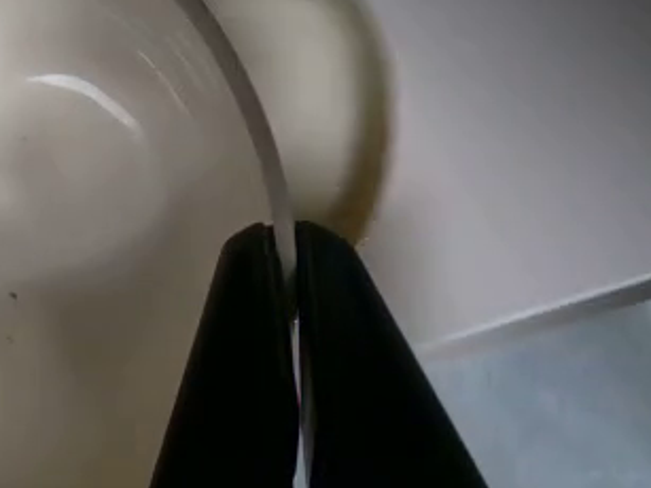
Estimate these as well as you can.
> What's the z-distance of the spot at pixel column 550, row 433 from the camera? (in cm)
~57.9 centimetres.
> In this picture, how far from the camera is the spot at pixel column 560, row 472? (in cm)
~57.4 centimetres.
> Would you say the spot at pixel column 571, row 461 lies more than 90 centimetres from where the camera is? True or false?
False.
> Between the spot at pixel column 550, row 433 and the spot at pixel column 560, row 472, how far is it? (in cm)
~3.0 centimetres.
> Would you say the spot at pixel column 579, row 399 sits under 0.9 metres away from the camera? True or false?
True.
